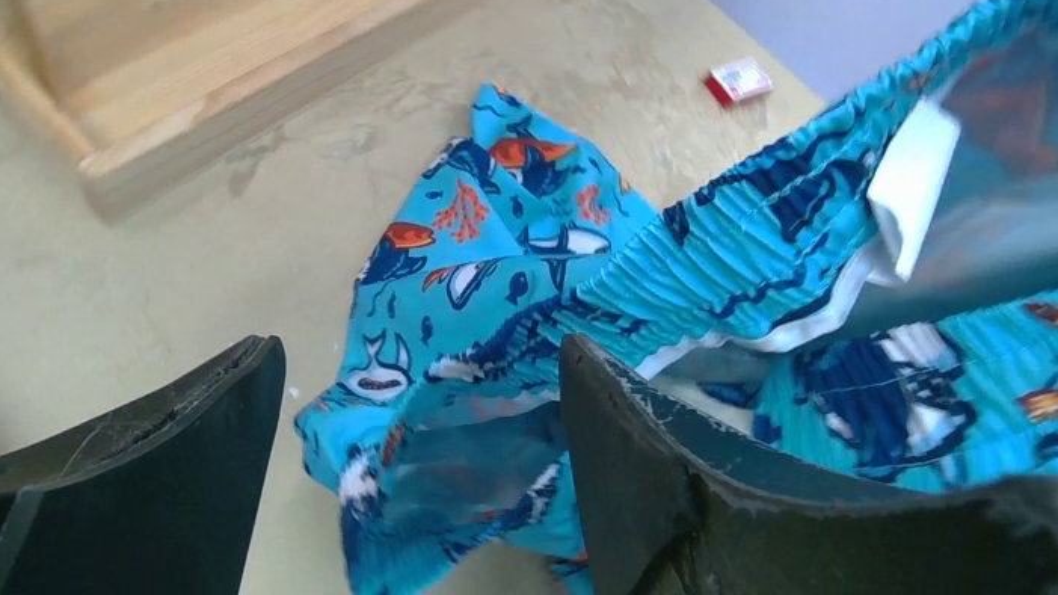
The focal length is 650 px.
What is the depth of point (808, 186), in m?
0.133
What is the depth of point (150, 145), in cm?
38.0
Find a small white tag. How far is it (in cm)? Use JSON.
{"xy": [907, 180], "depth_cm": 13.2}
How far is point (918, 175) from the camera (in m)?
0.132
